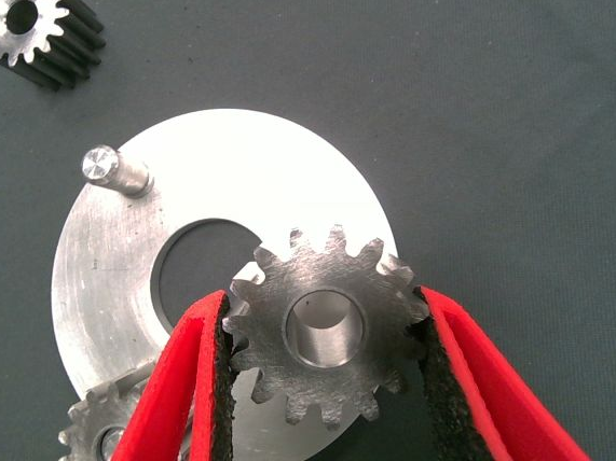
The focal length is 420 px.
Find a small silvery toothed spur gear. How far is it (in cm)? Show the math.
Pixel: (308, 347)
Opposite edges: (313, 402), (338, 226)
Span in the image = √((338 - 313)² + (402 - 226)²) = 178 px
Actual span ≈ 3.5 cm
Distance = focal length · actual span / span in the image = 420 · 3.5 / 178 = 8.3 cm
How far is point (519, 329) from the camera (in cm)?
14.2
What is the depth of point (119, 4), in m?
0.188
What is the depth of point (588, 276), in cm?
14.0
